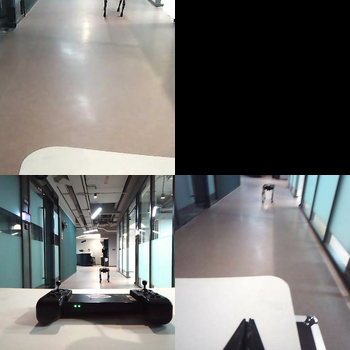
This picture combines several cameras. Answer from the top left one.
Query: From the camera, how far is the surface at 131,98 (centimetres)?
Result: About 242.1 cm.
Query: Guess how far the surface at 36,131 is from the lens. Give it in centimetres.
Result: Somewhere near 191.7 cm.
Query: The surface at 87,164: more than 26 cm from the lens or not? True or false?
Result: True.
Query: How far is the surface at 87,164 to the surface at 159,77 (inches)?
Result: I get 101.4 in.
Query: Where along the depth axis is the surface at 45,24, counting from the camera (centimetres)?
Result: 455.8 cm from the camera.
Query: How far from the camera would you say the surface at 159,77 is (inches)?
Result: Roughly 113.2 in.
